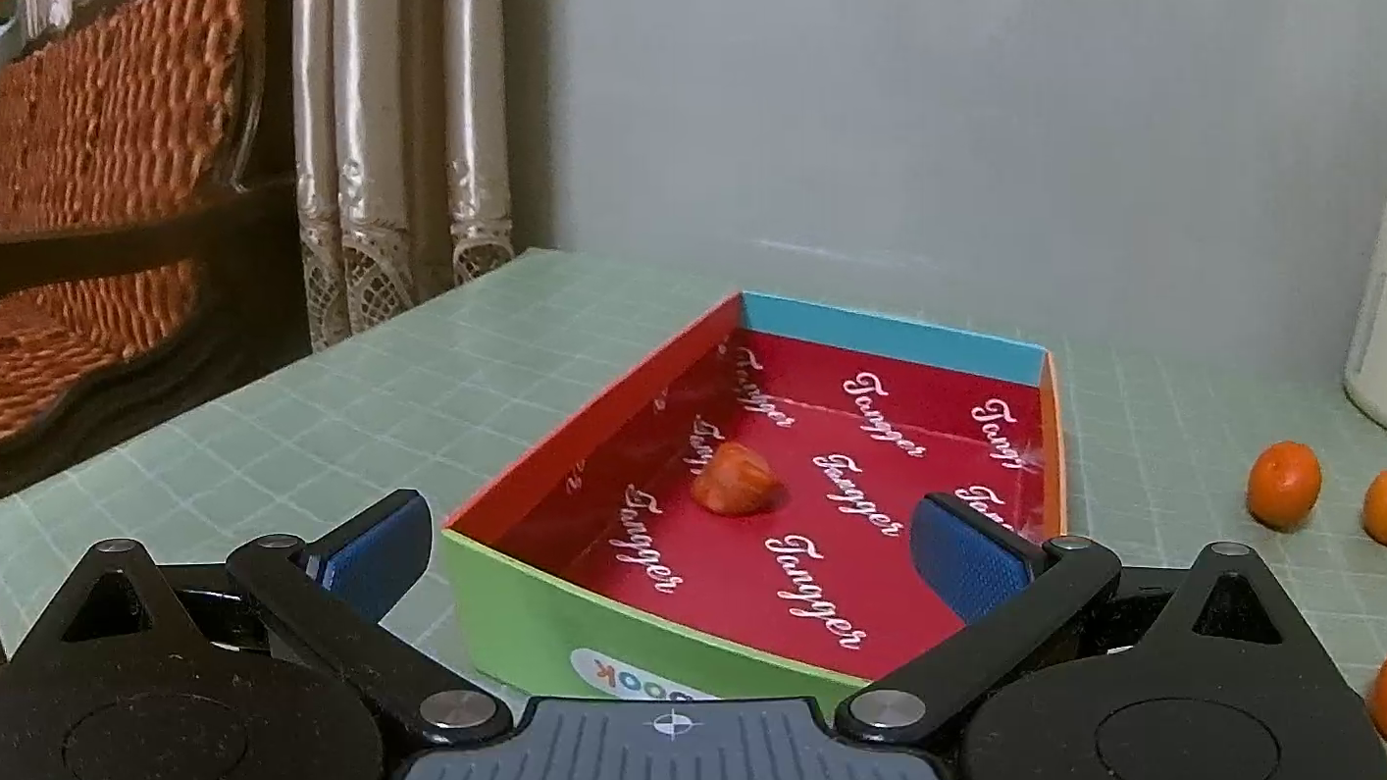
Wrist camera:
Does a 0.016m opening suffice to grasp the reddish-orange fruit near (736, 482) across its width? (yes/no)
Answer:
No
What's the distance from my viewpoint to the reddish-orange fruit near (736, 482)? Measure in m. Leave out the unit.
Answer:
0.287
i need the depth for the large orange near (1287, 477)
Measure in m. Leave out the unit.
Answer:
0.245
